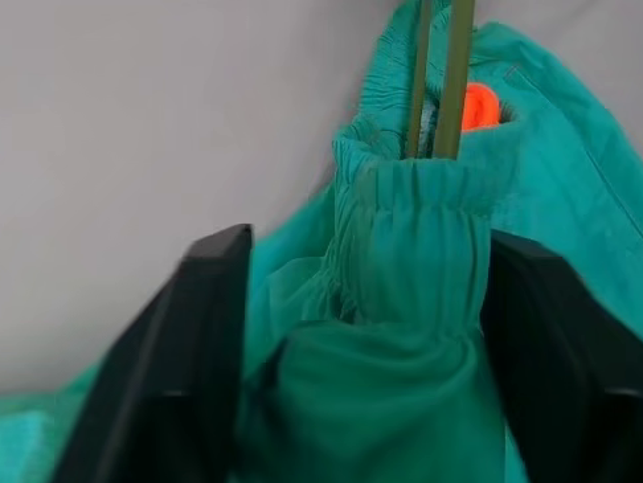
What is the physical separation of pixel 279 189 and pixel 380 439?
167mm

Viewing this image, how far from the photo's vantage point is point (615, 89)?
24.1cm

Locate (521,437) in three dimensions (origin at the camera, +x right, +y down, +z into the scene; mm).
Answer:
(27, 27, 72)

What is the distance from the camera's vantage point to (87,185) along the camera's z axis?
0.234 m

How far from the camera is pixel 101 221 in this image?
228 mm

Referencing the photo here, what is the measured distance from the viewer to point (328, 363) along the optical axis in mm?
76

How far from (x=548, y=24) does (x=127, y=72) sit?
210mm

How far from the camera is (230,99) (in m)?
0.245

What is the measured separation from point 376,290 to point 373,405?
0.055 feet

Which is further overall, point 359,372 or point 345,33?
point 345,33

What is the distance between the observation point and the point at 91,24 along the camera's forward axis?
262 mm

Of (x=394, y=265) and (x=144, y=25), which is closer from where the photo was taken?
(x=394, y=265)

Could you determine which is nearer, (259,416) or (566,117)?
(259,416)

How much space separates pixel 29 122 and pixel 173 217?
92mm

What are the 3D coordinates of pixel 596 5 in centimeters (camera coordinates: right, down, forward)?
(13.9, -11.9, 25.8)

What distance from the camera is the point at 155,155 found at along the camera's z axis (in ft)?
0.779

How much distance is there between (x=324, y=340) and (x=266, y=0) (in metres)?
0.233

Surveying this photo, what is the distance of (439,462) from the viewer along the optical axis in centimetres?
7.6

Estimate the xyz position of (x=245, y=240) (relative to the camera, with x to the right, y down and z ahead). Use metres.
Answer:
(-0.013, 0.000, 0.086)

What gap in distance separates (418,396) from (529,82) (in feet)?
0.667

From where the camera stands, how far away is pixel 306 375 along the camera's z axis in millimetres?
76
